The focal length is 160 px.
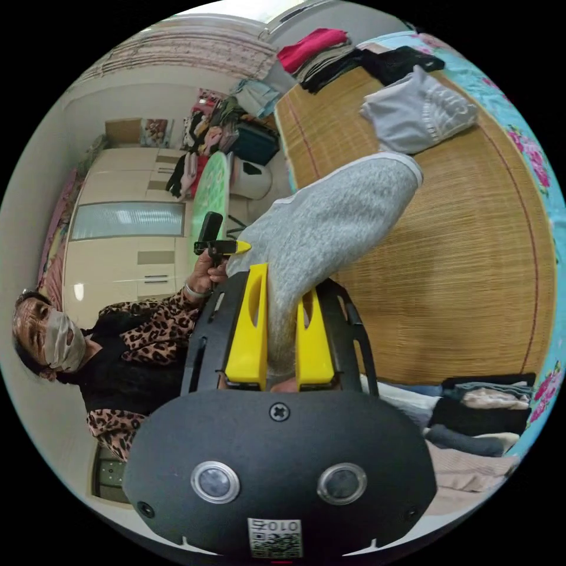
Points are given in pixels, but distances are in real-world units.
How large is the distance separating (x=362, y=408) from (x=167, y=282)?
204.3 cm

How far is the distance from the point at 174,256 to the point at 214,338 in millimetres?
2047

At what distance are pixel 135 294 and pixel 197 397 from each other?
2.05 metres

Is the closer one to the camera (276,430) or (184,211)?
(276,430)

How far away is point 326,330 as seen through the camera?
0.08 metres

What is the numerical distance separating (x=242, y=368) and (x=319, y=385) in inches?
1.30

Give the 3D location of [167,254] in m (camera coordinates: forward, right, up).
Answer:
(1.604, -1.342, 0.386)

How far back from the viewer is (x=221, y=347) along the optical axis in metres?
0.07

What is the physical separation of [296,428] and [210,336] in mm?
55

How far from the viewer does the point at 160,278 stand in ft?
5.05

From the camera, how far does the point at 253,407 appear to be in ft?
0.15

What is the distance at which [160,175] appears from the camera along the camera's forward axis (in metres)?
1.47

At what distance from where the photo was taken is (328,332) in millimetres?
77

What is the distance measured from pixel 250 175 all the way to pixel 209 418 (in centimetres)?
186.3

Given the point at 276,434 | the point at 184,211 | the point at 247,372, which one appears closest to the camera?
the point at 276,434

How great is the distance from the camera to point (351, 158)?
14.58 inches

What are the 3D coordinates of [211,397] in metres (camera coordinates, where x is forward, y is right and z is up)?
(0.047, -0.026, -0.039)

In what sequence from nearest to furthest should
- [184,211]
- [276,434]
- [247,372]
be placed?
[276,434] → [247,372] → [184,211]

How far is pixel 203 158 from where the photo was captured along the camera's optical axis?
144.4cm

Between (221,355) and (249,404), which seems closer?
(249,404)

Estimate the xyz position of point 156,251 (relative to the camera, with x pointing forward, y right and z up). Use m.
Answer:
(1.522, -1.453, 0.414)

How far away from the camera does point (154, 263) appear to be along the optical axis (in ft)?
4.94
